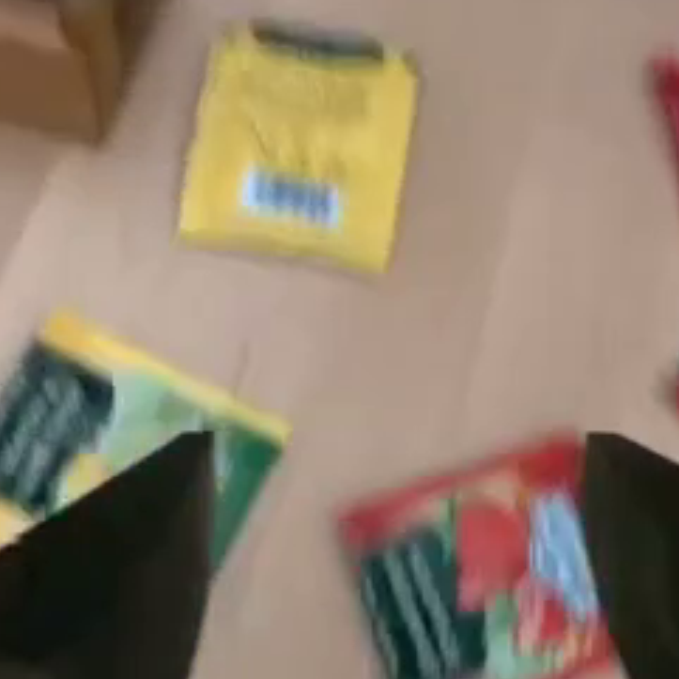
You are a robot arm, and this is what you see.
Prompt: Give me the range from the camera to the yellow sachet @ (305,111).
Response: 28.6 centimeters.

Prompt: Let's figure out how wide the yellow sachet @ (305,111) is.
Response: 6.5 centimeters.

